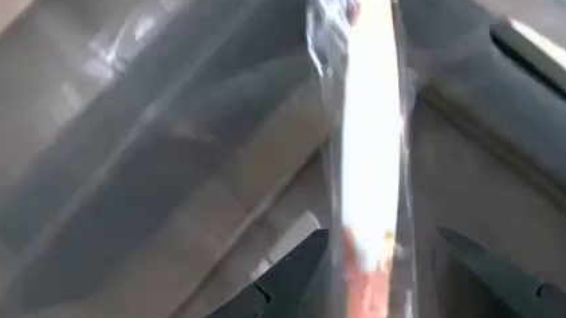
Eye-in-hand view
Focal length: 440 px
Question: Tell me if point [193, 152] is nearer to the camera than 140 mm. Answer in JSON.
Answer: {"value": false}

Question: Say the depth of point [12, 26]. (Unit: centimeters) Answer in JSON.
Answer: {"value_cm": 22.4}

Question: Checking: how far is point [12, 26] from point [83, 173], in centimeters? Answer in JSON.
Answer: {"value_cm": 8.5}

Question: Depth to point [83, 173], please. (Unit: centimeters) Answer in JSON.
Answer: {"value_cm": 19.7}

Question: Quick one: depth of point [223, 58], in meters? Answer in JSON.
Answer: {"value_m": 0.188}

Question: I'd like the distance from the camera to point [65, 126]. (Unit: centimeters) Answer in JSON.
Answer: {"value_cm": 20.5}

